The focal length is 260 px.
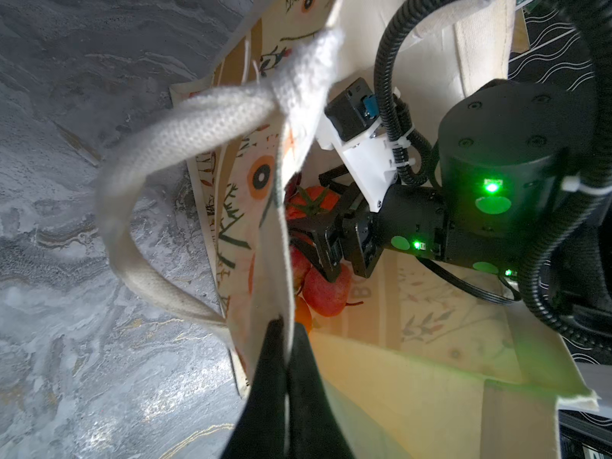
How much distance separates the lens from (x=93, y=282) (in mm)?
245

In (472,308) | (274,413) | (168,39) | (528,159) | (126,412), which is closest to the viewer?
(274,413)

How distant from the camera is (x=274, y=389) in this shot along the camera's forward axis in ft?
0.226

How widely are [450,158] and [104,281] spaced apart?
311mm

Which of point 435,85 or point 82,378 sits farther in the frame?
point 82,378

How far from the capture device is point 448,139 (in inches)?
5.37

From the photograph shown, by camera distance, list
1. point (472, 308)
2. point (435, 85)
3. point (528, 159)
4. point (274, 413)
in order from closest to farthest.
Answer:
point (274, 413)
point (528, 159)
point (435, 85)
point (472, 308)

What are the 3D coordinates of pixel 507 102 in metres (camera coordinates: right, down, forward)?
(0.102, -0.061, 0.133)

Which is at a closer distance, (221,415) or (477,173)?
(477,173)

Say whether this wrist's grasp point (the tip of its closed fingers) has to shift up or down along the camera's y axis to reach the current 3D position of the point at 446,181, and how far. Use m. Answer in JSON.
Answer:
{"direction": "up", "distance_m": 0.072}

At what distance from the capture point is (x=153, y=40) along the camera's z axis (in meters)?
0.285

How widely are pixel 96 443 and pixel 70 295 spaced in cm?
13.4

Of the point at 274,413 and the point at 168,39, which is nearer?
the point at 274,413

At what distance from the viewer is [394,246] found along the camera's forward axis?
217mm

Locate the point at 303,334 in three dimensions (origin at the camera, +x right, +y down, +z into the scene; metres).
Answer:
(-0.001, 0.034, 0.091)

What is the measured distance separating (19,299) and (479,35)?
1.332ft

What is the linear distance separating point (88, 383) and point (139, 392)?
0.153 feet

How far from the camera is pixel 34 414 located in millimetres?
219

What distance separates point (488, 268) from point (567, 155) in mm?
88

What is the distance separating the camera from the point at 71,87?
0.788 feet

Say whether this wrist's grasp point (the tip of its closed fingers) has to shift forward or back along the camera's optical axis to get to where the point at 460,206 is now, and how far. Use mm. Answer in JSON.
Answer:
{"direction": "forward", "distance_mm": 52}

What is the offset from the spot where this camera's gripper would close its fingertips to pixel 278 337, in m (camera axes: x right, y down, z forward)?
(-0.004, -0.012, -0.009)

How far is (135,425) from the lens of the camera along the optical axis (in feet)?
0.853

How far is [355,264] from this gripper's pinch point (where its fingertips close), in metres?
0.138

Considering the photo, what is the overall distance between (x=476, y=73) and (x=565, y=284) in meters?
0.139

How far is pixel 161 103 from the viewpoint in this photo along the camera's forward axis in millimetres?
287

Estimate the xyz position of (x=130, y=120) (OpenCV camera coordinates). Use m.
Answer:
(-0.195, -0.113, 0.268)
